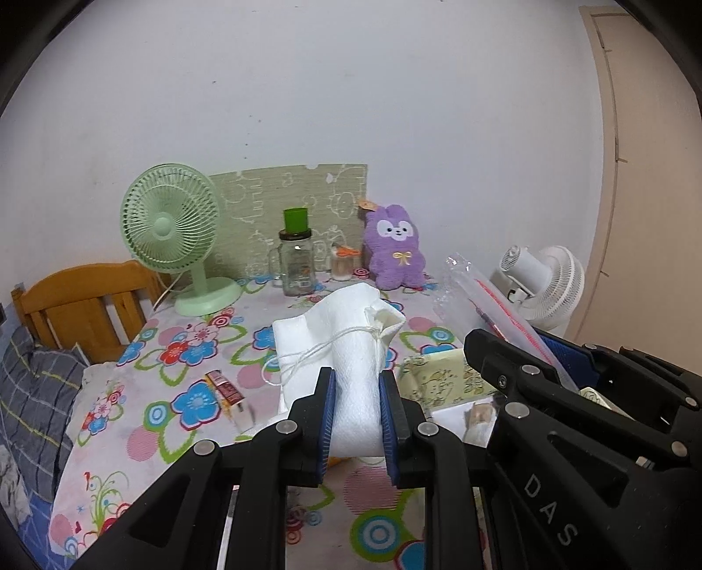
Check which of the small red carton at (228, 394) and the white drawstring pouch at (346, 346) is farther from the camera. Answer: The small red carton, by depth.
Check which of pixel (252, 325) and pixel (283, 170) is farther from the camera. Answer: Pixel (283, 170), by depth.
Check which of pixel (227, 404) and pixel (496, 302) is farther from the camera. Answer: Pixel (227, 404), by depth.
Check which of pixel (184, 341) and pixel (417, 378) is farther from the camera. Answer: Pixel (184, 341), by depth.
